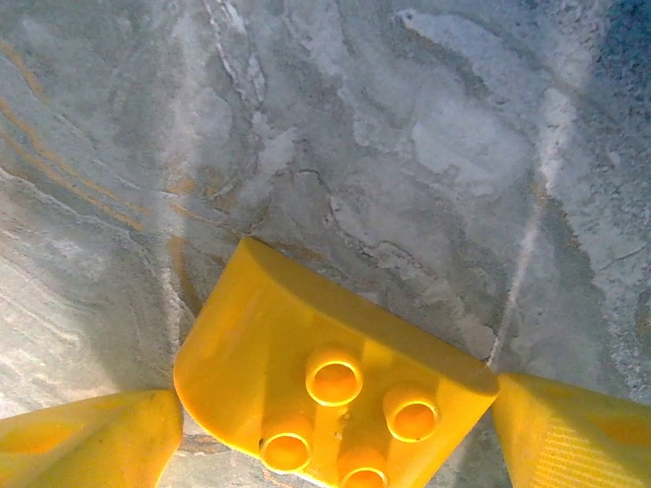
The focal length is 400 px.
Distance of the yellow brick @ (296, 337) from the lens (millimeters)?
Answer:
68
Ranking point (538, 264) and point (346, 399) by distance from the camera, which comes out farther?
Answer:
point (538, 264)
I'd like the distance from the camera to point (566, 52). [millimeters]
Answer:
74
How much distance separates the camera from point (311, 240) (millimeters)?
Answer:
81
